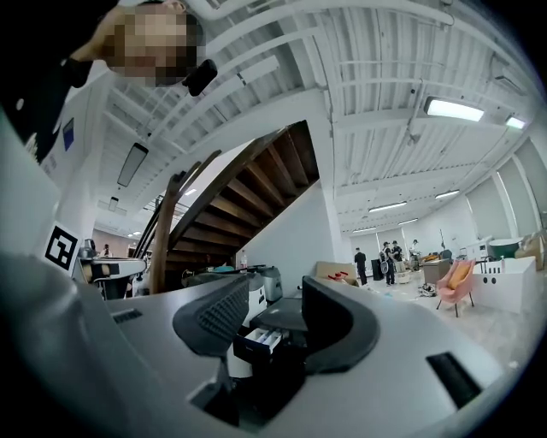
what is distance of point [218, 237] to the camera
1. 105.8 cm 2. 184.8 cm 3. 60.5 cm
2. 184.8 cm

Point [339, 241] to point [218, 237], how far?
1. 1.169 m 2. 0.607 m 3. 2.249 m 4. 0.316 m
3. 2.249 m

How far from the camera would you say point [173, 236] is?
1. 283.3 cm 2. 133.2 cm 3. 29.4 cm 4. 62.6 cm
2. 133.2 cm

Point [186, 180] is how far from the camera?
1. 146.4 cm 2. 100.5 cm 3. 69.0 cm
1. 146.4 cm

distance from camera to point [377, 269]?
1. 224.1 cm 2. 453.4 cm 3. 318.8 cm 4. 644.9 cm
2. 453.4 cm

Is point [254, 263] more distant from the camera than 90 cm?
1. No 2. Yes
2. Yes

